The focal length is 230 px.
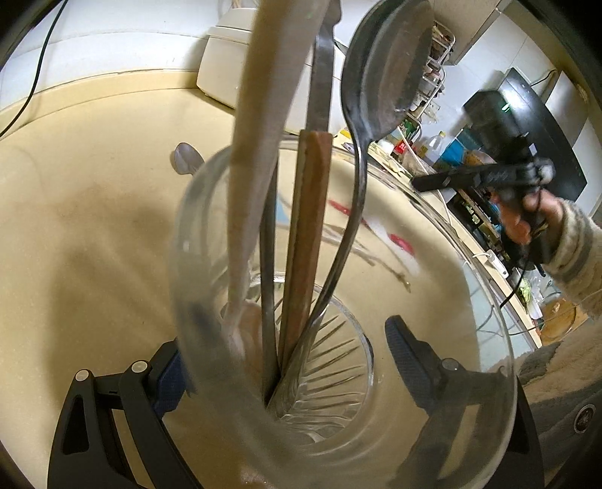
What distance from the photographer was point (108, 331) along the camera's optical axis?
0.086 meters

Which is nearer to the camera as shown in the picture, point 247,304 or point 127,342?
point 127,342

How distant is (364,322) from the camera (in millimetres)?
177

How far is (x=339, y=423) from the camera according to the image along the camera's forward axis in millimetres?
112

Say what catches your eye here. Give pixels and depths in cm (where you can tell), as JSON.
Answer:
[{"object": "pale wooden handle", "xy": [263, 113]}, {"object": "metal spoon", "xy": [383, 75]}, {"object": "brown wooden stick", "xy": [308, 226], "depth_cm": 6.9}, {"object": "clear glass jar", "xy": [432, 263]}]

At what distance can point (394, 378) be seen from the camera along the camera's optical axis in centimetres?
14.9

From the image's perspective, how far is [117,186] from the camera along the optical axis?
143 millimetres

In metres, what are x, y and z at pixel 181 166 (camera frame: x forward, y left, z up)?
(0.193, 0.110, 0.084)

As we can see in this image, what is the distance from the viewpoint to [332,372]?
134 millimetres

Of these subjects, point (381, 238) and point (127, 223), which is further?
point (381, 238)

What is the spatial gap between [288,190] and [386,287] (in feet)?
0.489

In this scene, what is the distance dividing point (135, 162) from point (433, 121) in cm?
143.6

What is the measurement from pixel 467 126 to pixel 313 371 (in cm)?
150.4

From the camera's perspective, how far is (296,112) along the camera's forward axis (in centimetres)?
31.1

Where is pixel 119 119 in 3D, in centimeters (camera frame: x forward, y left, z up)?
(19.9, 23.3, 17.9)

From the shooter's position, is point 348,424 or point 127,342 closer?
point 127,342

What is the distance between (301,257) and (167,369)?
0.065 m

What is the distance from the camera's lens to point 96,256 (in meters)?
0.104
